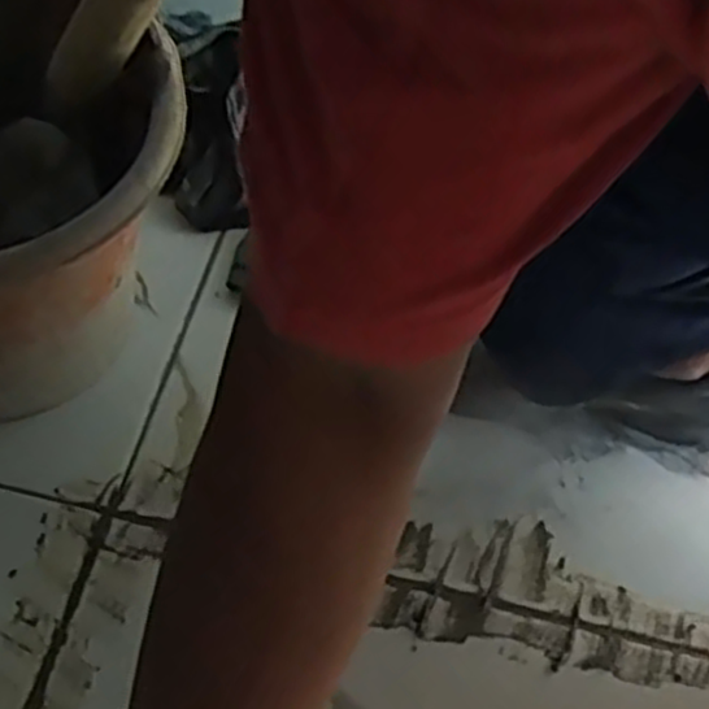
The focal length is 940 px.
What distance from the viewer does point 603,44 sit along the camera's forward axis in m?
0.246

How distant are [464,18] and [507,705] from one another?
0.427m

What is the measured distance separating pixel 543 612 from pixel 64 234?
0.361 metres

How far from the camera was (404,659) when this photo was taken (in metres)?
0.556

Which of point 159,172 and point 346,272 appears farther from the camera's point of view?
point 159,172

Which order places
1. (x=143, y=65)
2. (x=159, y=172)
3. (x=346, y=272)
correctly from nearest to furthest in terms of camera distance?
(x=346, y=272) → (x=159, y=172) → (x=143, y=65)

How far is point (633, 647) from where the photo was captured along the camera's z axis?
1.880ft

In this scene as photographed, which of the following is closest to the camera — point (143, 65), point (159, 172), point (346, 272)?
point (346, 272)

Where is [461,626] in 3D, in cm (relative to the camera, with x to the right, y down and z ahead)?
(6.7, 17.0, 57.2)

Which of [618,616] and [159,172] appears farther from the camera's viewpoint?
[618,616]

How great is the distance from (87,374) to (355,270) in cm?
41.0

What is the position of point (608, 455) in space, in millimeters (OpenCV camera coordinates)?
(177, 72, 663)

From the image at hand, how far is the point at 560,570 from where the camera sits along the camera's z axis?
60.1cm

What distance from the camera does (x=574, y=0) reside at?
0.229m

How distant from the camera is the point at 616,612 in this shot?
0.588 m

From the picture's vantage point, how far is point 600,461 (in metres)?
0.659

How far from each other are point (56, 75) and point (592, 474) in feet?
1.389

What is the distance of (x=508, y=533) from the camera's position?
61.6 cm

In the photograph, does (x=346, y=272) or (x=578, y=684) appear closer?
(x=346, y=272)

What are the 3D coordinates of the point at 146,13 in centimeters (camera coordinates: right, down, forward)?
(-11.4, -18.2, 54.0)

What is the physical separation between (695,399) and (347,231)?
1.382 feet

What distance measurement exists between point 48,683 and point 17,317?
21.3 cm

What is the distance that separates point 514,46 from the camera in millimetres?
237
